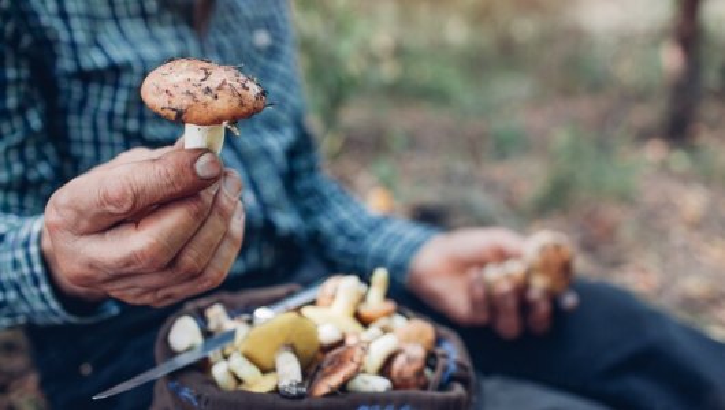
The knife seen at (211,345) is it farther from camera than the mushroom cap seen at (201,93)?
Yep.
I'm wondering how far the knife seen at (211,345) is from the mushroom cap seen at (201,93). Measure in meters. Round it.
About 0.18 meters, straight-line.
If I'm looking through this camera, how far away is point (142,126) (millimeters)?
Roughly 864 millimeters from the viewpoint.
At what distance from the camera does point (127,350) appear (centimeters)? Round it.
Depth: 82 centimeters.
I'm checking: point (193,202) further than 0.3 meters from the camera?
Yep.
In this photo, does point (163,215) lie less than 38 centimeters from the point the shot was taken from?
Nope.
